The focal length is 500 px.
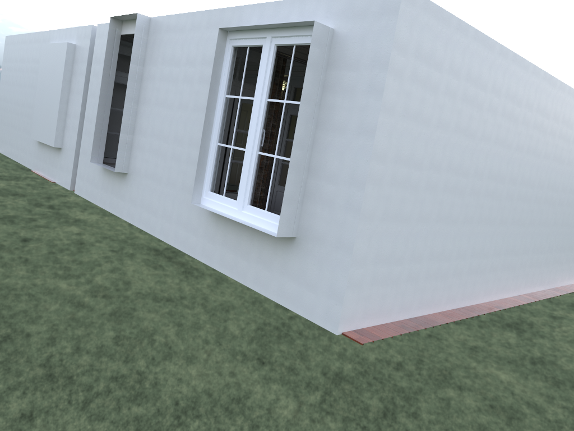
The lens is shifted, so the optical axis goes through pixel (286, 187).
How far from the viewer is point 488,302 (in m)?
6.33

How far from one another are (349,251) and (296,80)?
17.8 ft

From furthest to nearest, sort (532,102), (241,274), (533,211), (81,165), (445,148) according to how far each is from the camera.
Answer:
(81,165), (533,211), (532,102), (241,274), (445,148)

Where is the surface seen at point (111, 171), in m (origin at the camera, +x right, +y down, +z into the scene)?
(-2.80, -0.26, 7.90)

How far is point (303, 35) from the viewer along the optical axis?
470 cm

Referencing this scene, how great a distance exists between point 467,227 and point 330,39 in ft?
8.73

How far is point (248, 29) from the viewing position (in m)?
5.30

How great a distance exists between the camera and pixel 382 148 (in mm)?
4280

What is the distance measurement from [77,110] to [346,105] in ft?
21.2

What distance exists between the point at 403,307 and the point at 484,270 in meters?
1.69

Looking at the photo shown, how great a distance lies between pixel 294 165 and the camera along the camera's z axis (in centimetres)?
459

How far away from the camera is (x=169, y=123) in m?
6.68

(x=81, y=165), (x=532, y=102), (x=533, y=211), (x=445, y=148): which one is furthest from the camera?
(x=81, y=165)

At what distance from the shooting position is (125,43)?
28.7 feet

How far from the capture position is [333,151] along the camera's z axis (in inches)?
178

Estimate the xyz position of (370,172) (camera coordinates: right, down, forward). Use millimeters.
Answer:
(710, -134, 4232)

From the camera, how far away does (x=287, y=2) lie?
5096 mm

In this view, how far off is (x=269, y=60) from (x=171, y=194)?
2.43 m

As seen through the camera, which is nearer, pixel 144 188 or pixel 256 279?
pixel 256 279

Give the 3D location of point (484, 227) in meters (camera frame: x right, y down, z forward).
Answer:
(2.34, 0.47, 5.90)

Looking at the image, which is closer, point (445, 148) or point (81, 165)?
point (445, 148)

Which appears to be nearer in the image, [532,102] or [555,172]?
[532,102]

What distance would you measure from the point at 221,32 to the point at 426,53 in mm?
2314
